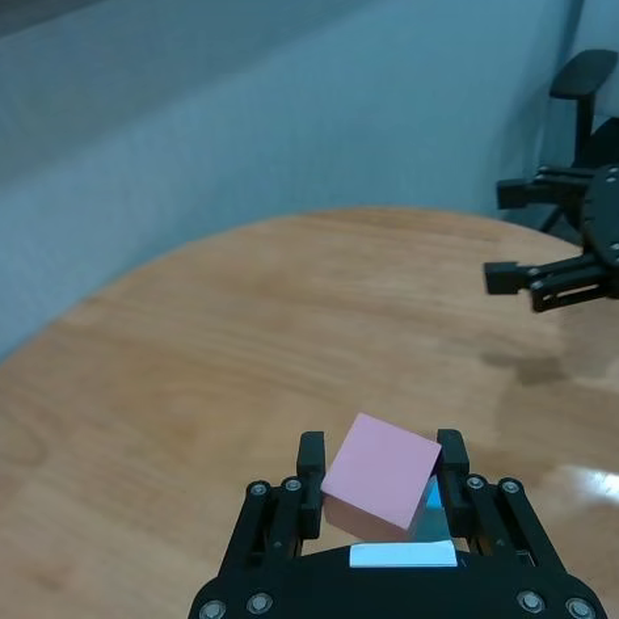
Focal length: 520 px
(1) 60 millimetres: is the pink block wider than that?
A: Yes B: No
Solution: B
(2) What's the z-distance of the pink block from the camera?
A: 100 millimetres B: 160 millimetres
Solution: B
